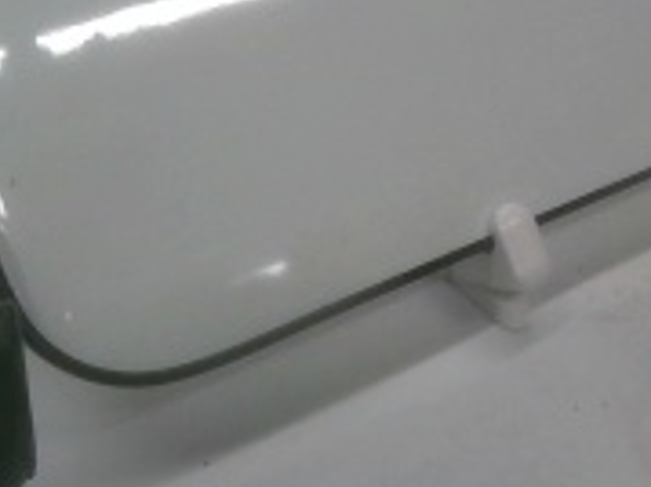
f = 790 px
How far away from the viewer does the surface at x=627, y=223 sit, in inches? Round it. around 10 in
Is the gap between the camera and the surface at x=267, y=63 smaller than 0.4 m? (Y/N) Y
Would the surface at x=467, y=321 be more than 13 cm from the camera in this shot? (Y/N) Y
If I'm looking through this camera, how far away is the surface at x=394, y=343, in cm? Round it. around 22 cm
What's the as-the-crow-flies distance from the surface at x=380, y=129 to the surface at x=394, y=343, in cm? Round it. around 6 cm
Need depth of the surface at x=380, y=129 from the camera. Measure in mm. around 197 mm
